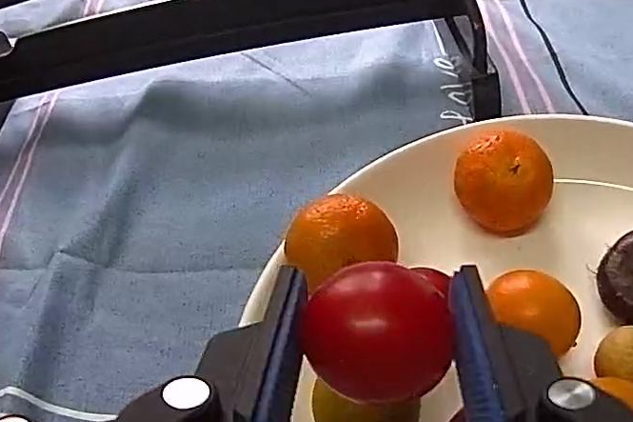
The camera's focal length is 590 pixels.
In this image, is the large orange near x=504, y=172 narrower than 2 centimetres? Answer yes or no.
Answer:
no
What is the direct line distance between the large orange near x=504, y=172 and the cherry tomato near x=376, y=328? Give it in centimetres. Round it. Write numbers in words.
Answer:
fifteen centimetres
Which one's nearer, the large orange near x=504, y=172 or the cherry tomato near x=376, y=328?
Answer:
the cherry tomato
